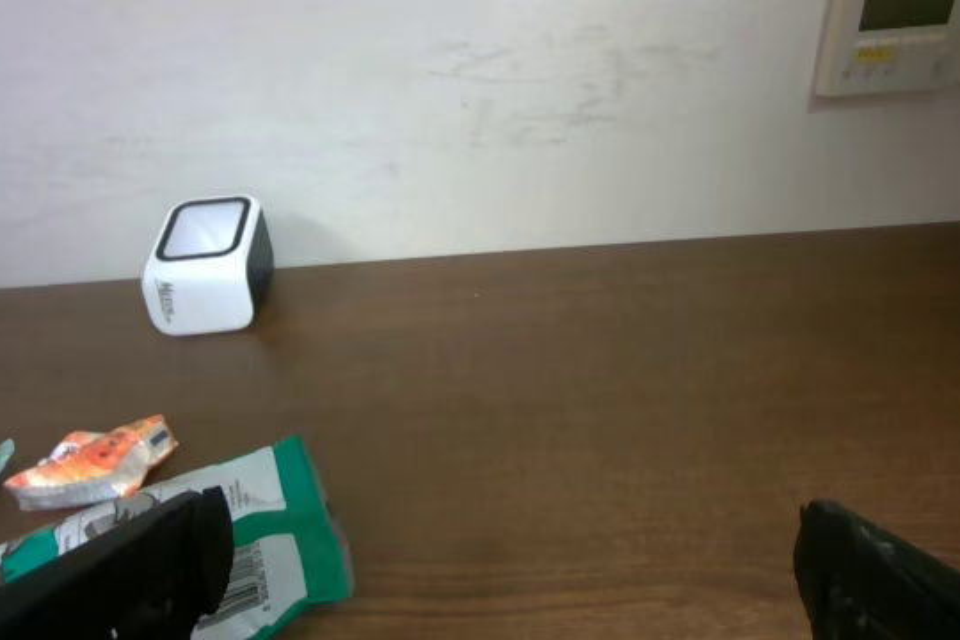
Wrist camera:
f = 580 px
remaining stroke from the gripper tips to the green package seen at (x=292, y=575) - 0.124 m
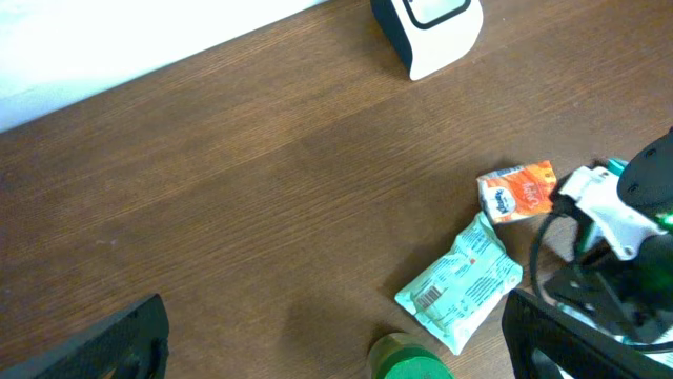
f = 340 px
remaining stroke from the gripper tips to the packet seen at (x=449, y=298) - 0.188 m
